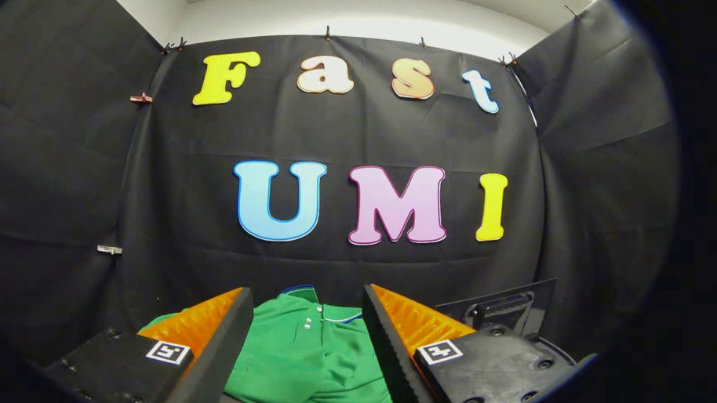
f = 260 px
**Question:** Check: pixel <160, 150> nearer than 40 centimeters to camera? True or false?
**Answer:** false

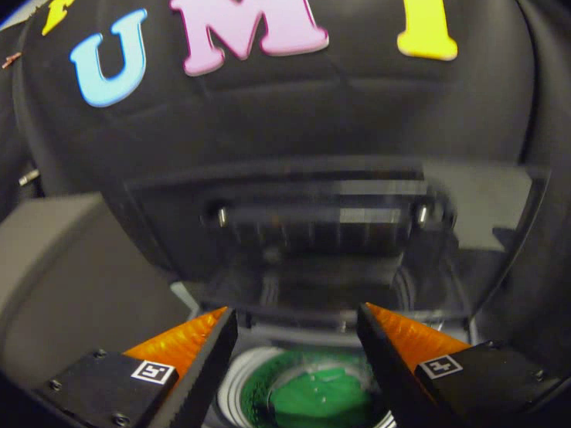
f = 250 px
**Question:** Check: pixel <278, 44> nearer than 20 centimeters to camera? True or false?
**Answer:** false

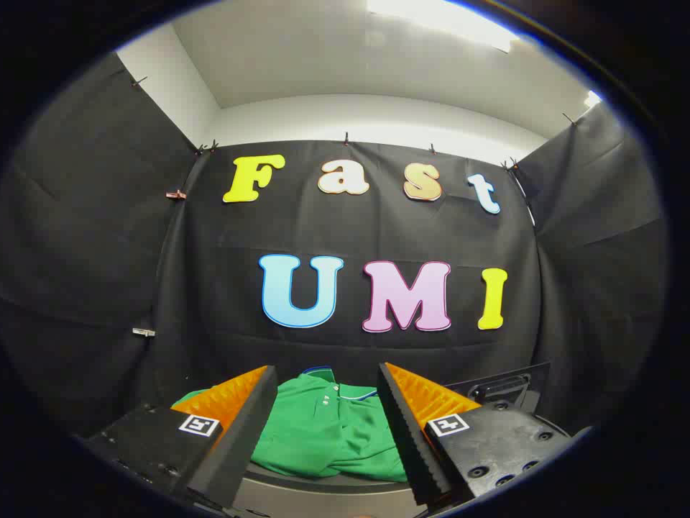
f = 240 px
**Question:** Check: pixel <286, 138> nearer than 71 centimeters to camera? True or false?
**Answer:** false

